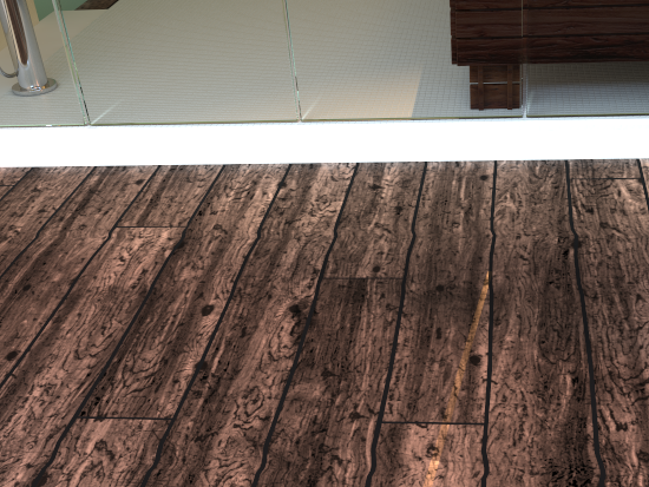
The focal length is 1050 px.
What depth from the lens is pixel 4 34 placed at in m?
3.26

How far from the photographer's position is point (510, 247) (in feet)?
8.83

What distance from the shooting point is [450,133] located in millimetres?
3177

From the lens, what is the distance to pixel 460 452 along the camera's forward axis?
1978mm

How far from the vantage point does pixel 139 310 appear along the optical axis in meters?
2.56

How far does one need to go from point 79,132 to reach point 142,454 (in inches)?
61.9

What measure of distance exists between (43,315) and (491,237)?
115 cm

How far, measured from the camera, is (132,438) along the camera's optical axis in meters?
2.11

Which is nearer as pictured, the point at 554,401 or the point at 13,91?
the point at 554,401

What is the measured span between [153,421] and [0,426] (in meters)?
0.32

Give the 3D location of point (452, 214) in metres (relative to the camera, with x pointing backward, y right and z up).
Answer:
(-2.89, 0.36, 0.08)

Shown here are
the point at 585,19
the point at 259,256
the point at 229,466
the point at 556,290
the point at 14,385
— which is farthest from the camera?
the point at 585,19

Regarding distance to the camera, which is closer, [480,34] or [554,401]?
[554,401]

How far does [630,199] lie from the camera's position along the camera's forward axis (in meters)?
2.88

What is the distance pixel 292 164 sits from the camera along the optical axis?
3303mm

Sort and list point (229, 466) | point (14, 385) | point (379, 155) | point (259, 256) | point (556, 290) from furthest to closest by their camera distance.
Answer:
1. point (379, 155)
2. point (259, 256)
3. point (556, 290)
4. point (14, 385)
5. point (229, 466)

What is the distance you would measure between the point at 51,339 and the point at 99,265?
36 cm

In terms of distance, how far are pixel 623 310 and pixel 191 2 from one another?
1.56m

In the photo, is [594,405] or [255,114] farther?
[255,114]

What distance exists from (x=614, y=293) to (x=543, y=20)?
3.04 feet

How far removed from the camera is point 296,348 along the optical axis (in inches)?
92.5

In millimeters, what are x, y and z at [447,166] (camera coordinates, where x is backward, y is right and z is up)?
(-3188, 377, 233)

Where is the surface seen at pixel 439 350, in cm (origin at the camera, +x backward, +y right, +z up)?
(-229, 25, -24)
